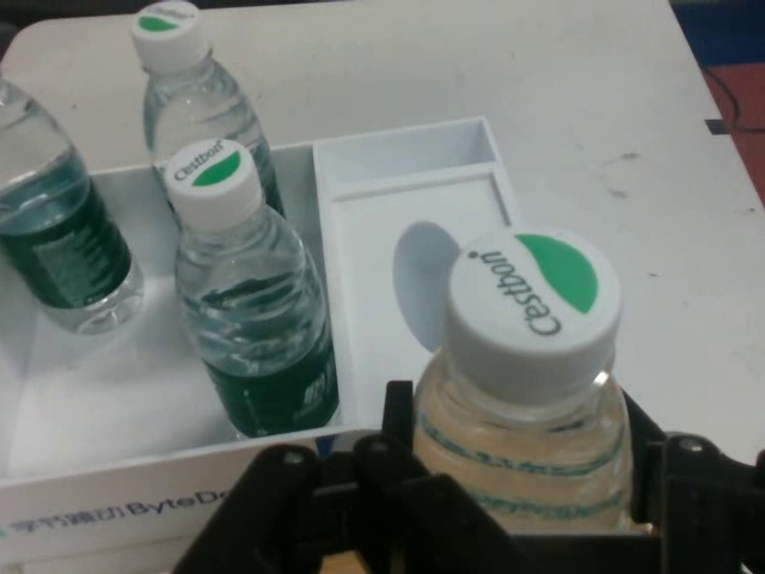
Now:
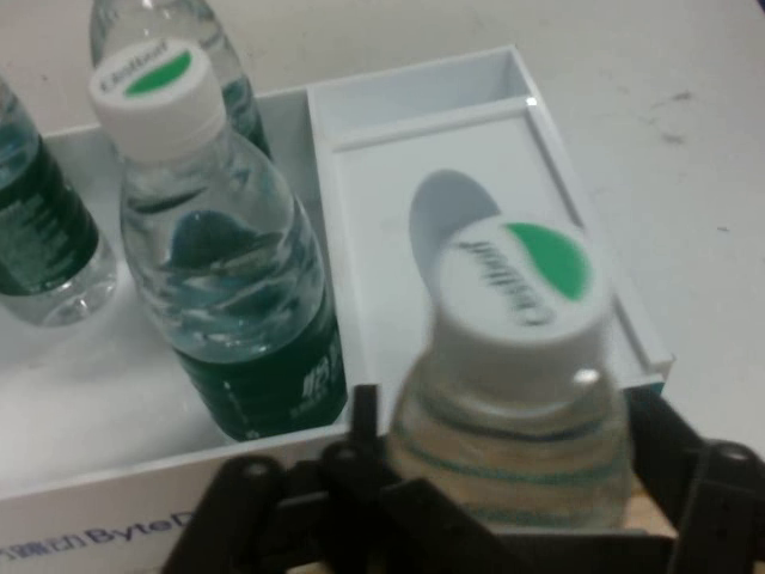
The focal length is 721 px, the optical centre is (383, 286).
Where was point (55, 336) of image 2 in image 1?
[89, 342]
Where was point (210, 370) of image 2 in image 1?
[234, 380]
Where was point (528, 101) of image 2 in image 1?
[494, 166]
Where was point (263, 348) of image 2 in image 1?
[279, 365]
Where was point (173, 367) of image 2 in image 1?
[193, 374]
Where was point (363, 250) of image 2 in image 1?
[356, 286]
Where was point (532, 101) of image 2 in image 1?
[496, 166]
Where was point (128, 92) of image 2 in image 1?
[196, 182]
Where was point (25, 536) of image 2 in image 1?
[79, 506]
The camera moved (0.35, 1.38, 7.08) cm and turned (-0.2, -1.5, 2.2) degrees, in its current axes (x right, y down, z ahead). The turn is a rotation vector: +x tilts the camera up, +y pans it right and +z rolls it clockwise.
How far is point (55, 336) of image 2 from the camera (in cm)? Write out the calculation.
In image 1: (89, 342)
Lens distortion: small
Without the rotation = (89, 342) rotated by (0.2, 1.5, -2.2) degrees = (113, 350)
Disparity in x = 113 - 55 = 58 px
Pixels from centre = 113 - 383 = -270 px
Depth = (focal length · move right - pixels from centre · move ahead) / disparity = (721 · 0.35 - (-270) · 7.08) / 58 = (252.35 - (-1911.6)) / 58 = 2163.95 / 58 = 37.3 cm
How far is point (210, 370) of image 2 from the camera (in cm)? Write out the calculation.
In image 1: (234, 380)
Lens distortion: small
Without the rotation = (234, 380) rotated by (0.2, 1.5, -2.2) degrees = (257, 382)
Disparity in x = 257 - 210 = 47 px
Pixels from centre = 257 - 383 = -126 px
Depth = (focal length · move right - pixels from centre · move ahead) / disparity = (721 · 0.35 - (-126) · 7.08) / 47 = (252.35 - (-892.08)) / 47 = 1144.43 / 47 = 24.3 cm
